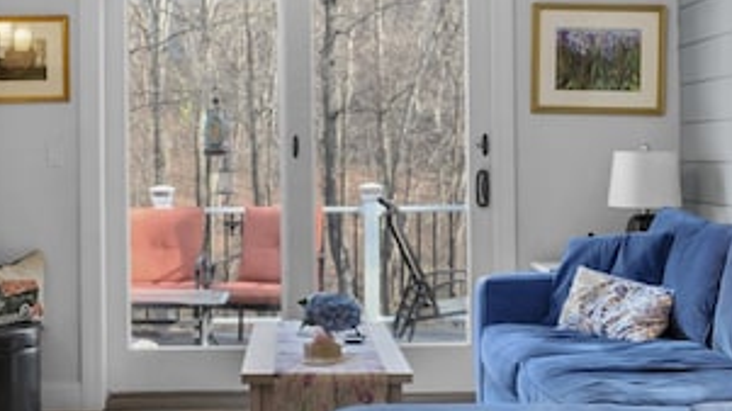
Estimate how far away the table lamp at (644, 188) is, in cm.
482.2
